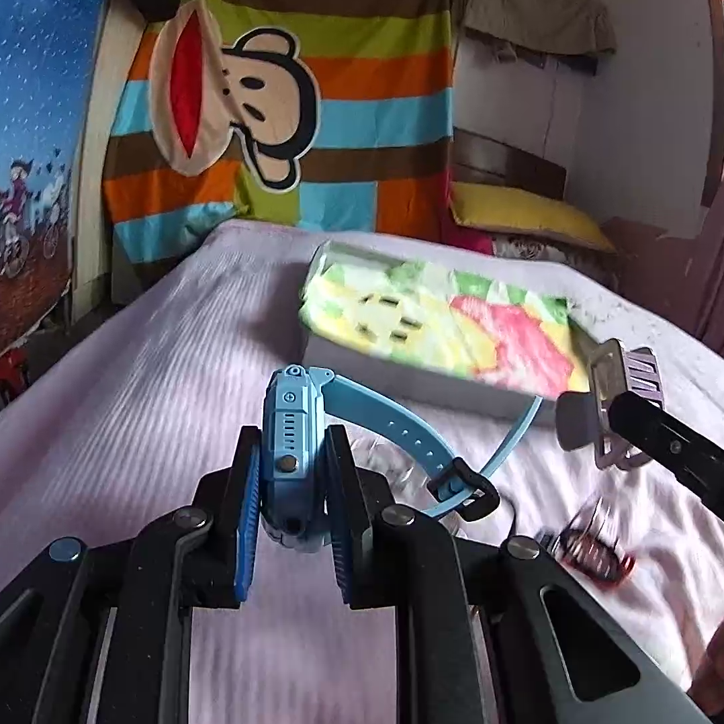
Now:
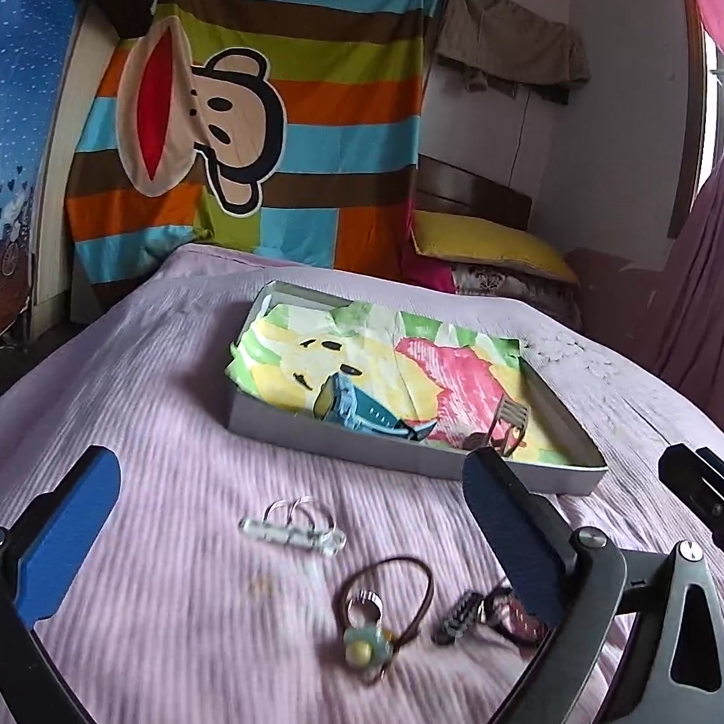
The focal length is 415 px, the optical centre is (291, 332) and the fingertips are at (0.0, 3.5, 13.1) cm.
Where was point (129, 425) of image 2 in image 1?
[203, 368]
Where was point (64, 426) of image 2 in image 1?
[132, 376]
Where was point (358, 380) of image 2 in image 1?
[418, 332]
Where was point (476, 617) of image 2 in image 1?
[555, 553]
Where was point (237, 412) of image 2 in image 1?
[310, 352]
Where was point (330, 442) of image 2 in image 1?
[402, 382]
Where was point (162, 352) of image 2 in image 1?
[227, 305]
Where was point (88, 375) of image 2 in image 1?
[151, 331]
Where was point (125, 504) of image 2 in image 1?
[207, 437]
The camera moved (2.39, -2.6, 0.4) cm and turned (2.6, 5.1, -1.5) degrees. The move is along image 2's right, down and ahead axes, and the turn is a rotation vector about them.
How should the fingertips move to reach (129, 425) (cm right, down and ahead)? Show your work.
Match in image 1: (203, 368)
Lens distortion: too large to triangulate
Estimated depth ≈ 23.3 cm
Right of the camera ≈ -9.8 cm
Down from the camera ≈ 5.6 cm
From the fingertips = (right, down, depth) - fingertips = (-9.8, 5.6, 23.3) - (0.0, 3.5, 13.1) = (-9.8, 2.1, 10.2) cm
If I closed now, would that point be between the fingertips? no
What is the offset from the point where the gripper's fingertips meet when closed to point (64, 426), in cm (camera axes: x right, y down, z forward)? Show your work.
Match in image 1: (132, 376)
Lens distortion: too large to triangulate
Estimated depth ≈ 23.1 cm
Right of the camera ≈ -14.5 cm
Down from the camera ≈ 6.0 cm
From the fingertips = (right, down, depth) - fingertips = (-14.5, 6.0, 23.1) - (0.0, 3.5, 13.1) = (-14.5, 2.5, 10.0) cm
If I closed now, would that point be between the fingertips? no
